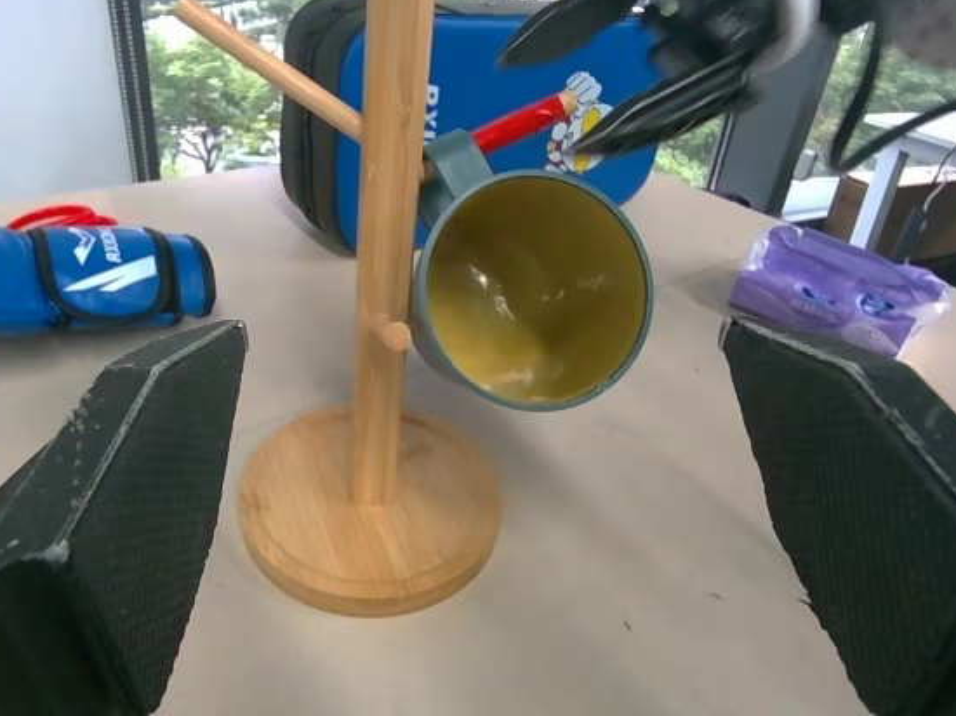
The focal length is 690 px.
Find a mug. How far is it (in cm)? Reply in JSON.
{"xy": [531, 315], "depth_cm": 29.2}
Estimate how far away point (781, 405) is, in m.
0.09
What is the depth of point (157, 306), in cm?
40.5
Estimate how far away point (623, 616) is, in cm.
25.9
